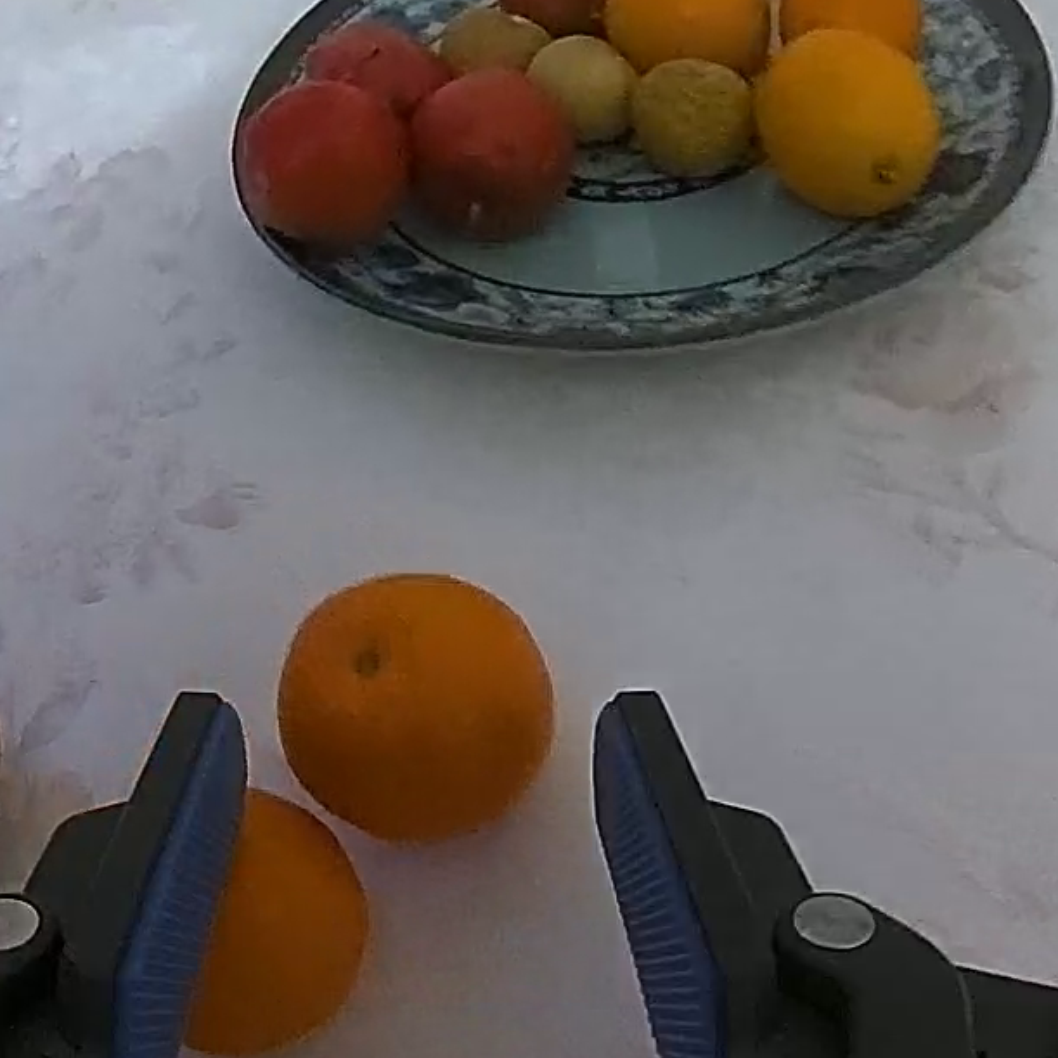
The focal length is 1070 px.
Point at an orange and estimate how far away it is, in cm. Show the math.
Position in the image: (418, 710)
Opposite edges: (279, 709), (553, 709)
Size in the image = 553 − 279 = 274 px
Real size ≈ 3.4 cm
Distance = focal length × real size ÷ size in the image = 1070 × 3.4 ÷ 274 = 13.3 cm
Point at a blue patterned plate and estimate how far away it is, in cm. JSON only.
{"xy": [648, 257], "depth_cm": 19.3}
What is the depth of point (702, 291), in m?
0.182
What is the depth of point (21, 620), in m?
0.185
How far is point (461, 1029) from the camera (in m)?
0.125
